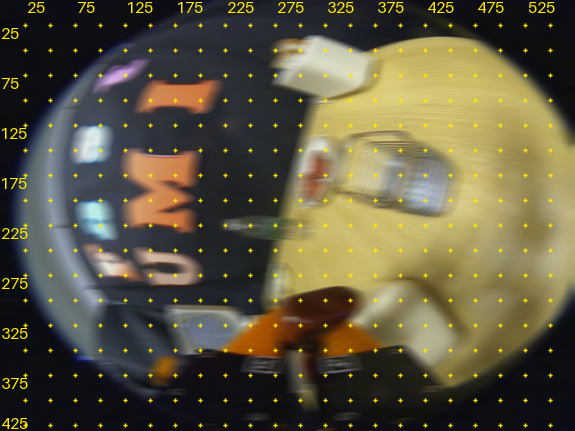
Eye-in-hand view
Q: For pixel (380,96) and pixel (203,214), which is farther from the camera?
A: pixel (203,214)
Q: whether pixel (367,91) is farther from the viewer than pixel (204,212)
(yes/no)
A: no
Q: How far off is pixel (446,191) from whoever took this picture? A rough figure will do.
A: 150 mm
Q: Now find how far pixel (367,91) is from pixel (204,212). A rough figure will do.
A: 756 mm
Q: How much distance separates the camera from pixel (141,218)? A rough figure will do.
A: 683 mm
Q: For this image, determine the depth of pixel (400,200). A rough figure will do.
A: 141 mm
